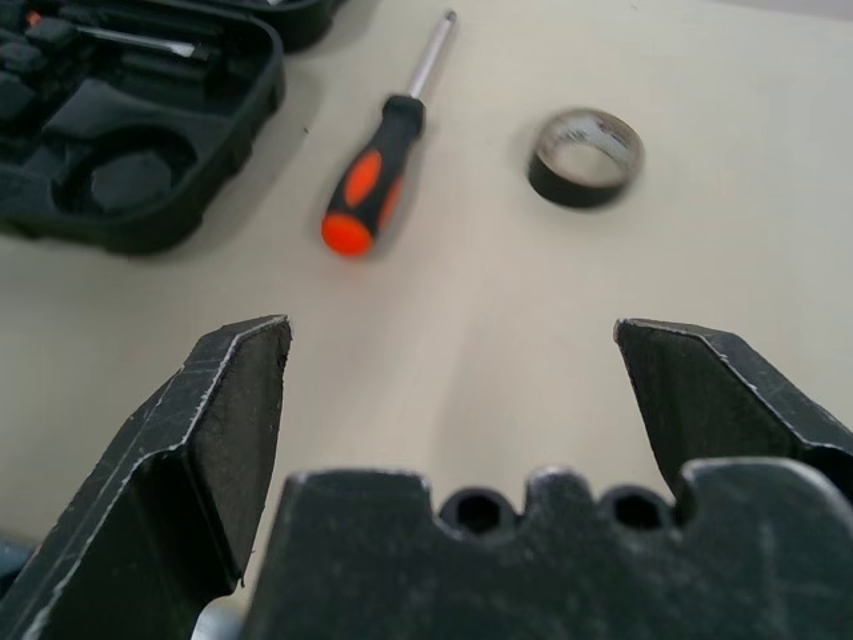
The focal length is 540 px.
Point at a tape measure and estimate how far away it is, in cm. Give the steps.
Location: (564, 180)
Endpoints: (536, 143), (635, 176)
Span in pixels = √((635 - 536)² + (176 - 143)²) = 104 px
Physical span ≈ 4.8 cm
Depth = focal length · physical span / span in pixels = 540 · 4.8 / 104 = 24.9 cm
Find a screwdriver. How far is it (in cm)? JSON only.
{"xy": [360, 212], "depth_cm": 21.2}
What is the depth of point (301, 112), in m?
0.274
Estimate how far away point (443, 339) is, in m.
0.213
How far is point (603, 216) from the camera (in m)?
0.249
